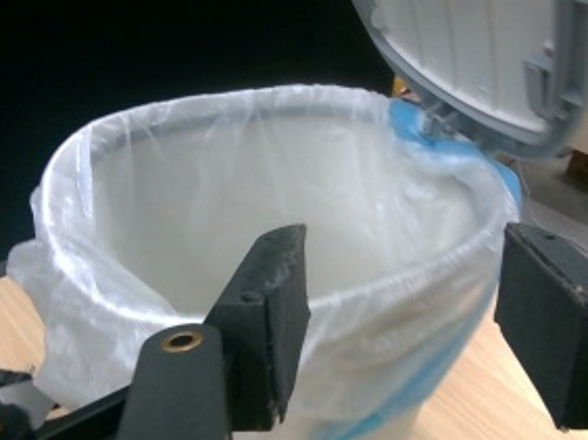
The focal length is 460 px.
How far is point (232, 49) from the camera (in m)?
1.246
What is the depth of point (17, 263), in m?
0.200
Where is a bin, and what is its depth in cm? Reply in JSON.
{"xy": [232, 184], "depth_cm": 31.7}
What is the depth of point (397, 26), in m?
0.272
